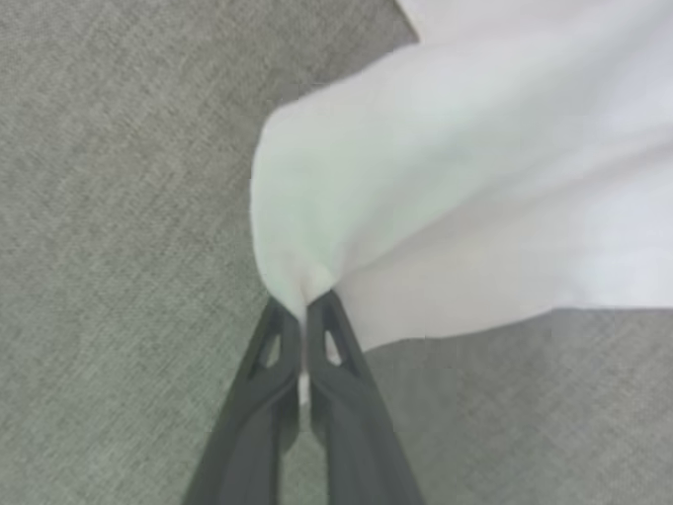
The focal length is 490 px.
> I'd like the distance from the camera to the spot at (129, 411).
a. 0.035 metres
b. 0.222 metres
c. 0.120 metres
d. 0.065 metres
c
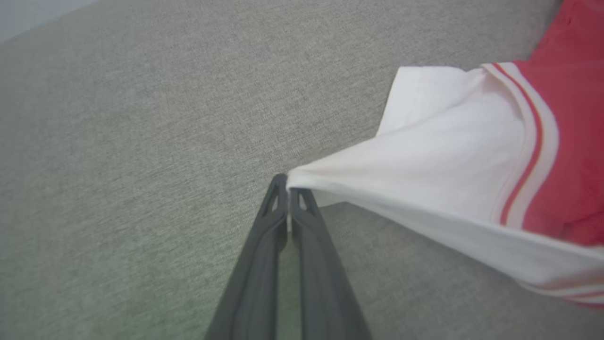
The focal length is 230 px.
> I'd like the distance from the camera to the spot at (57, 315).
a. 0.377 metres
b. 0.194 metres
c. 0.099 metres
d. 0.735 metres
c
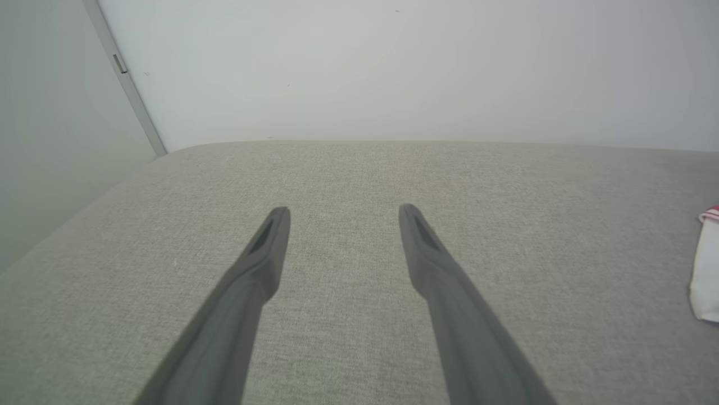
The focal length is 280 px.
> I'd like the distance from the camera to the spot at (322, 226).
a. 0.241 metres
b. 0.055 metres
c. 0.116 metres
d. 0.501 metres
a
